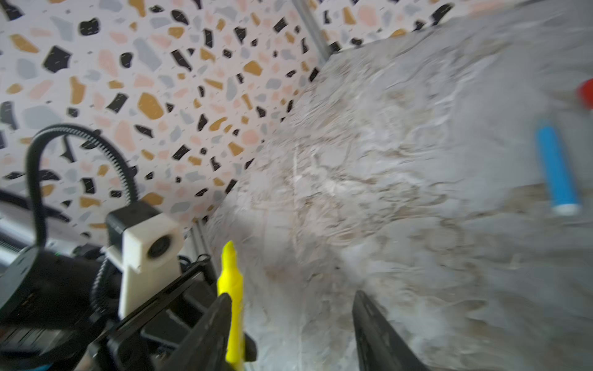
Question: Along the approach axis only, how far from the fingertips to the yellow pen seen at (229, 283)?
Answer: 25 millimeters

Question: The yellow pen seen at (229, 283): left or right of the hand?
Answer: left

